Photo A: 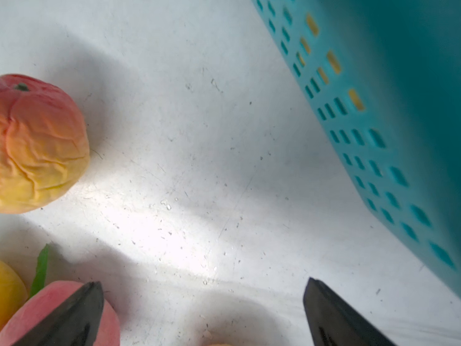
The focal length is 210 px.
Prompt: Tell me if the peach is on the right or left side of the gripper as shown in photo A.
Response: left

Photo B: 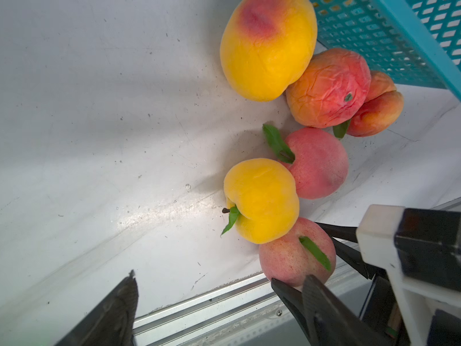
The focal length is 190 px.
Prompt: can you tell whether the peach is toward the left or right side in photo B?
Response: right

